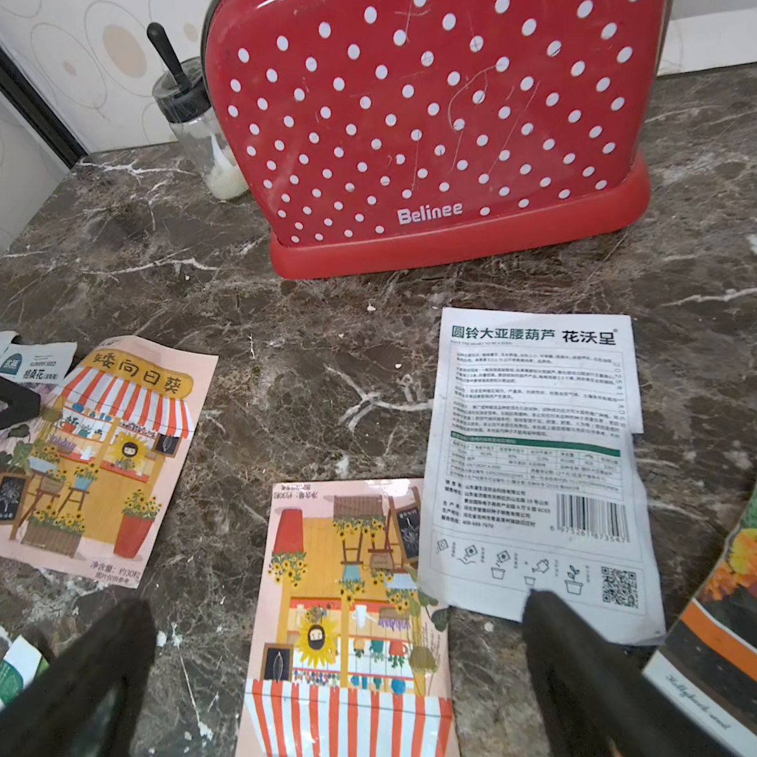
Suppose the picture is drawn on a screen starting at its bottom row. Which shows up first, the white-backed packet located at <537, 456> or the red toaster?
the white-backed packet
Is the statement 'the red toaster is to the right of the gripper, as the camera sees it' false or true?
true
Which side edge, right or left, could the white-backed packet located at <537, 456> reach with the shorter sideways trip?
right
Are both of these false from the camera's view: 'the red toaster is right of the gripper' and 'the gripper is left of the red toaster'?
no
